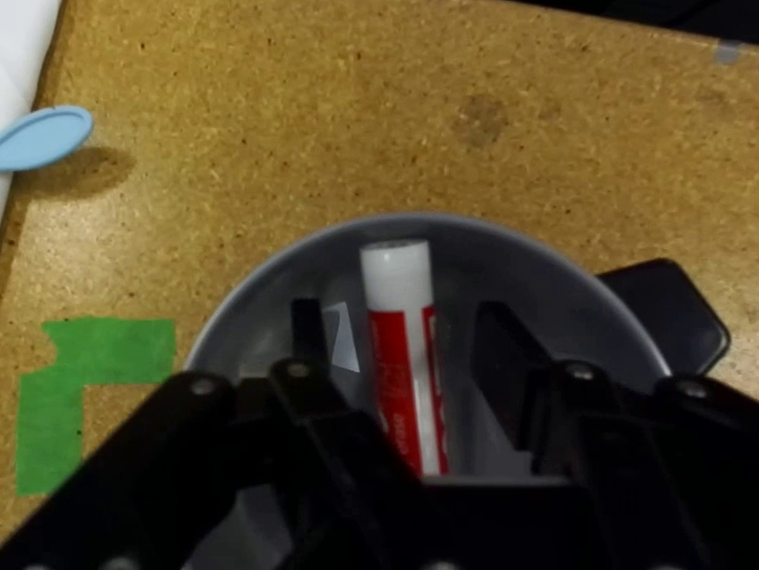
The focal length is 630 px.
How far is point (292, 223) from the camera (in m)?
0.216
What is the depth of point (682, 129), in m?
0.215
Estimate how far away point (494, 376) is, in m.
0.155
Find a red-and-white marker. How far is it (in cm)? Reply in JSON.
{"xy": [395, 261], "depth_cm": 15.1}
